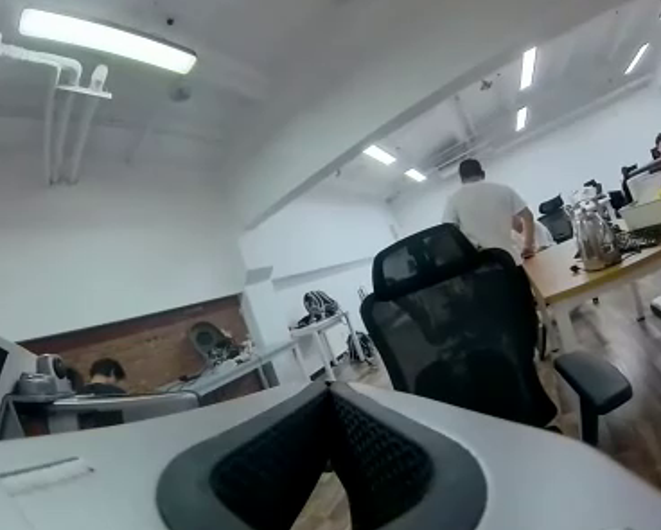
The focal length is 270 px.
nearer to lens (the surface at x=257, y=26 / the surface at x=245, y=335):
the surface at x=257, y=26
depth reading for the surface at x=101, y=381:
4.7 feet
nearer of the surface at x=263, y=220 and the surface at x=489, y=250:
the surface at x=489, y=250
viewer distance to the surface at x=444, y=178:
19.1 feet
